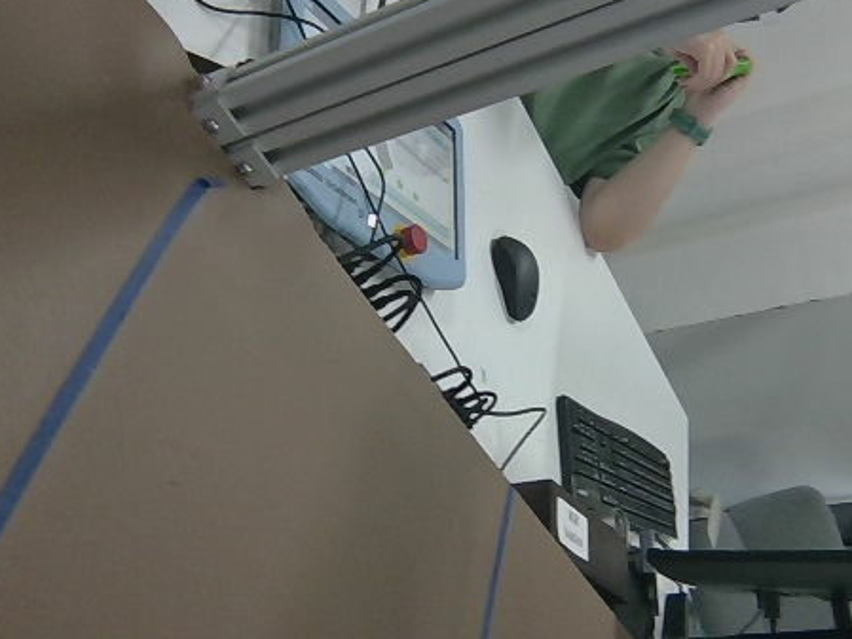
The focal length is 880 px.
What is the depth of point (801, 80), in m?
2.535
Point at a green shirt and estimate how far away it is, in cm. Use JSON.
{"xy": [598, 120], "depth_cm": 138.9}
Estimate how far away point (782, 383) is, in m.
2.457
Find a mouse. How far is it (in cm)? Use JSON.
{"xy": [513, 262], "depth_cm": 109.1}
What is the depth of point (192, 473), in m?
0.464
